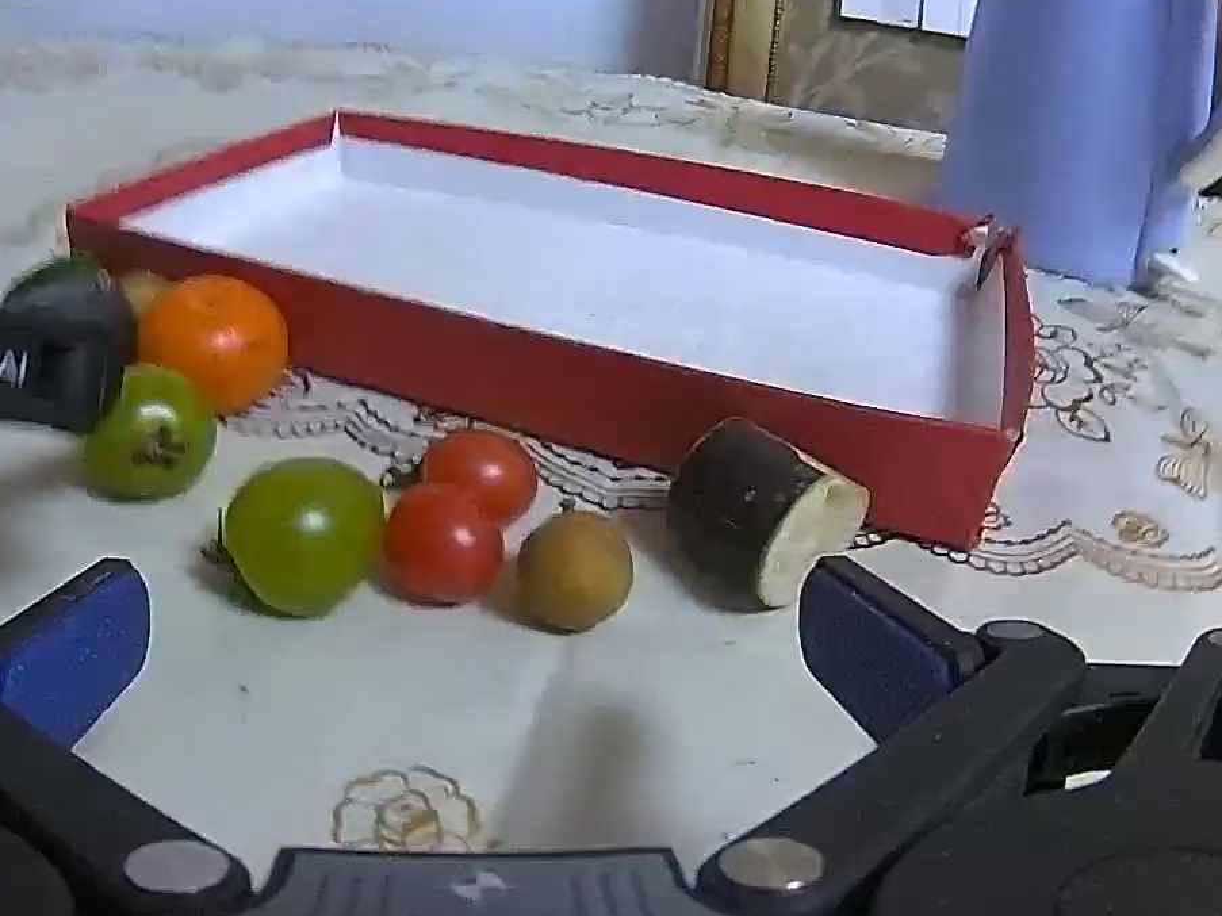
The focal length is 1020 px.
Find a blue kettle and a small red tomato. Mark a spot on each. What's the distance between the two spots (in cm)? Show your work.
Blue kettle: pixel (1084, 135), depth ≈ 42.1 cm
Small red tomato: pixel (437, 539), depth ≈ 21.6 cm
Difference in the image plane ≈ 33.4 cm
Depth difference = 42.1 − 21.6 = 20.5 cm
Distance = √(difference in the image plane² + depth difference²) = √(33.4² + 20.5²) = 39.2 cm
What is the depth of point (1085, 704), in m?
0.08
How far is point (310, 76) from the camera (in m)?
0.74
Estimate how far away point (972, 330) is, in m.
0.36
